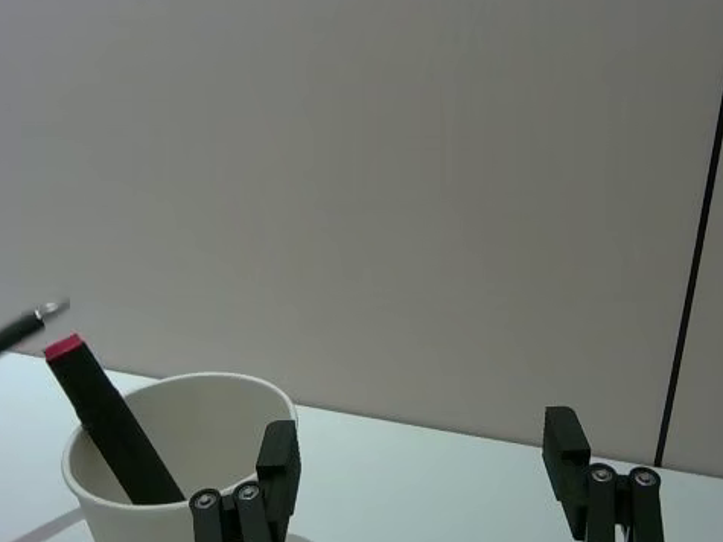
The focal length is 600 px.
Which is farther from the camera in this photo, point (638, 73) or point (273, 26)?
point (273, 26)

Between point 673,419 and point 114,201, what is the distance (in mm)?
416

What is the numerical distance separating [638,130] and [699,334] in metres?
0.130

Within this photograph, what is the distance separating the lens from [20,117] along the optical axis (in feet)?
1.481

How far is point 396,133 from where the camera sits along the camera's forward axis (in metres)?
0.361

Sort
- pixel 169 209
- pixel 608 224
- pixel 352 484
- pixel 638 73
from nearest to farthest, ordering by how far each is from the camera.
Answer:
pixel 638 73
pixel 608 224
pixel 352 484
pixel 169 209

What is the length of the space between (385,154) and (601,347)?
182 millimetres

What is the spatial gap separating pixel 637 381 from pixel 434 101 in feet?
0.711

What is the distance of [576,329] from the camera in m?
0.370

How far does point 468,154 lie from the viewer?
35.2 cm

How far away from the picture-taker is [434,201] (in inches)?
14.57

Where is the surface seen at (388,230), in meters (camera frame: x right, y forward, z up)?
(0.018, 0.388, 0.026)

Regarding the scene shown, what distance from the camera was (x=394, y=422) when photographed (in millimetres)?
436

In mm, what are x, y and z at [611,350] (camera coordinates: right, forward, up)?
(157, 368, -50)

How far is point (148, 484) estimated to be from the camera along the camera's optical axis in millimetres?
250

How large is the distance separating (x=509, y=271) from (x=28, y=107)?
361 mm

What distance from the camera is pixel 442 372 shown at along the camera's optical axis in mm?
415

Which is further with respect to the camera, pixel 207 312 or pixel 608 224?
pixel 207 312

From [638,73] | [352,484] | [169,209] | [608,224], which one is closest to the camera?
[638,73]

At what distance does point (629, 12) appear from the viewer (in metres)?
0.294

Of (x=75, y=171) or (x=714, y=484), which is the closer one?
(x=714, y=484)

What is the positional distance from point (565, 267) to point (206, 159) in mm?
247

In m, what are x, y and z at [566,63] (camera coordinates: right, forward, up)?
(0.111, 0.314, 0.113)
